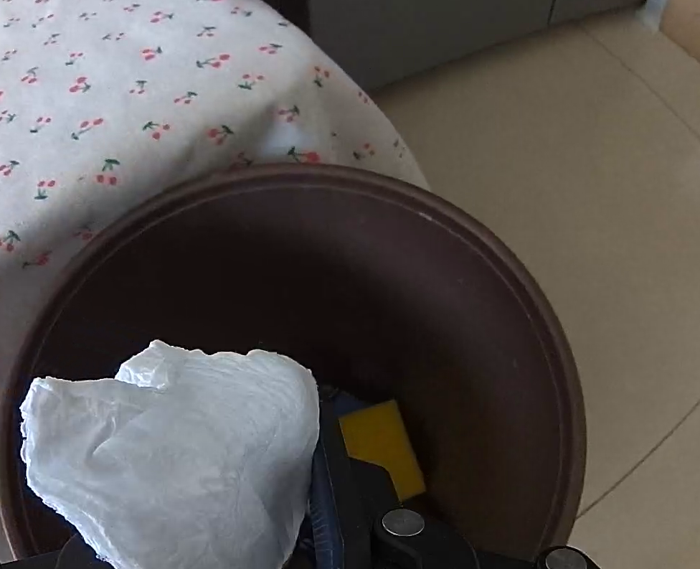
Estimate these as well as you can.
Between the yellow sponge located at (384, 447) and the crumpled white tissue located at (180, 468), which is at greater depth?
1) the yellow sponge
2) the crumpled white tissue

1) the yellow sponge

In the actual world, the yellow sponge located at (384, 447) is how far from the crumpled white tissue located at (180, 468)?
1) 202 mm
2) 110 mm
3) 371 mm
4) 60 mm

3) 371 mm

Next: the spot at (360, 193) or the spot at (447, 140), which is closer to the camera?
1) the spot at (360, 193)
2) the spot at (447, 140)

1) the spot at (360, 193)

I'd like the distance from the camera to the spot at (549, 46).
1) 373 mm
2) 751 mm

2) 751 mm

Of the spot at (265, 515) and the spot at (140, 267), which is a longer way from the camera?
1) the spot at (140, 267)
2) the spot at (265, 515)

1) the spot at (140, 267)

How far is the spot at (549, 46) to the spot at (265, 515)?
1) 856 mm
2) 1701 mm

1) 856 mm

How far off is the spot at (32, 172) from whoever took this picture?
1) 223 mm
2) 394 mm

1) 223 mm

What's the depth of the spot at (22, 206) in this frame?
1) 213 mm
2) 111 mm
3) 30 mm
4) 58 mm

1) 213 mm

